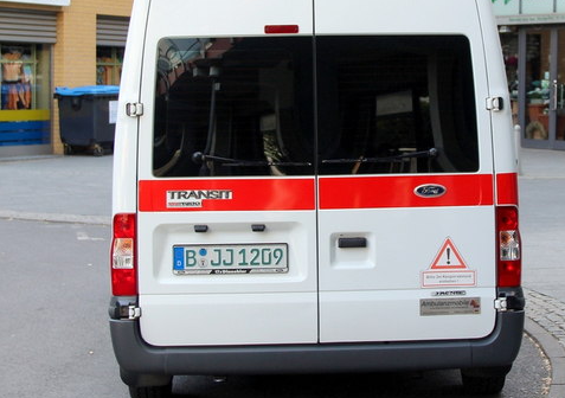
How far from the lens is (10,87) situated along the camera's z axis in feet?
67.9

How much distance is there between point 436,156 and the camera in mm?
4542

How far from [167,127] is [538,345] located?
3.05m

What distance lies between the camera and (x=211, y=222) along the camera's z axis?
4.54 metres

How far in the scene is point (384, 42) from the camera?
4.53 metres

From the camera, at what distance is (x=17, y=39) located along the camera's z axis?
2035cm

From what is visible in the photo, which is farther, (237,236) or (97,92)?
(97,92)

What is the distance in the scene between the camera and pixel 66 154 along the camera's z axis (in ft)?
70.3

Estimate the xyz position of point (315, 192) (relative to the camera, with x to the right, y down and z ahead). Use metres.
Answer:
(0.15, -0.03, 4.53)

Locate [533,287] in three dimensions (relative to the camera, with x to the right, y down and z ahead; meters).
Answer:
(2.06, 0.72, 7.95)

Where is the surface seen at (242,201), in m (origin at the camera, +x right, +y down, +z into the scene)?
(-0.19, 0.01, 4.53)

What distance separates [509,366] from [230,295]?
1416mm

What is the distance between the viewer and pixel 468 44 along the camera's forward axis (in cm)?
453

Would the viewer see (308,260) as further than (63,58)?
No

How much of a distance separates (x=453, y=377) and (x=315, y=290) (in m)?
1.58

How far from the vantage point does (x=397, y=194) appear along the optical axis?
454 centimetres

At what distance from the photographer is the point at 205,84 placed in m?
4.55

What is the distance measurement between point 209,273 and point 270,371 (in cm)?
54

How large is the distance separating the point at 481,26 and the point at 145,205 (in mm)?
1774

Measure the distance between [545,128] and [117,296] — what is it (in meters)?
19.9

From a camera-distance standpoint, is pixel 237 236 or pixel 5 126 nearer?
pixel 237 236
